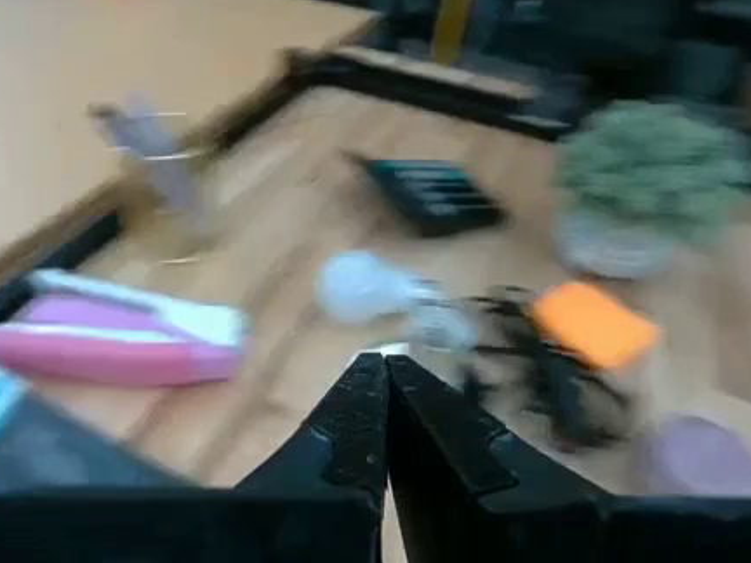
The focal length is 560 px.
The object referred to as the pink stapler at (108, 332) is roughly 0.156m long.
